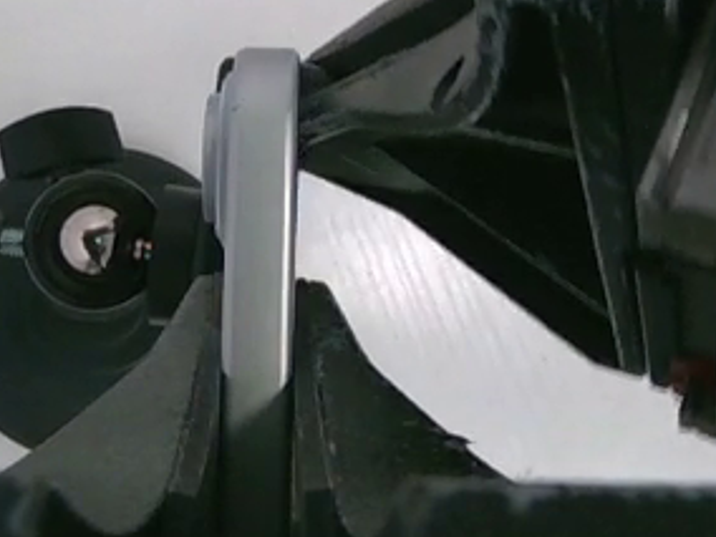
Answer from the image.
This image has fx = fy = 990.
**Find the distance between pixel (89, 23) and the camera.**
35.1 centimetres

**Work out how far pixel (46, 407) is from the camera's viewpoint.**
33.3 centimetres

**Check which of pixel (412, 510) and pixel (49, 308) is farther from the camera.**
pixel (49, 308)

